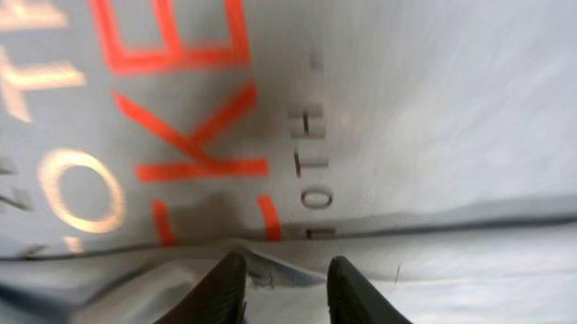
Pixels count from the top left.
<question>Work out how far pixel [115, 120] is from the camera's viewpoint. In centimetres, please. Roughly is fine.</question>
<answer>12 centimetres</answer>
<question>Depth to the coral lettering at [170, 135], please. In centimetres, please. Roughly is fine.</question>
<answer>12 centimetres</answer>
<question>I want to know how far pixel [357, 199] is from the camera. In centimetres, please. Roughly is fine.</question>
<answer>13 centimetres</answer>
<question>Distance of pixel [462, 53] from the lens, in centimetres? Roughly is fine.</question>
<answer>12 centimetres</answer>
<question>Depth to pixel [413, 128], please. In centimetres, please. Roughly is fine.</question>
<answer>12 centimetres</answer>
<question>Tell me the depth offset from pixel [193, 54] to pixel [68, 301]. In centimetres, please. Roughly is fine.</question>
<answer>3 centimetres</answer>
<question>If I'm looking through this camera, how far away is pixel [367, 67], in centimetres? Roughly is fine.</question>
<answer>12 centimetres</answer>
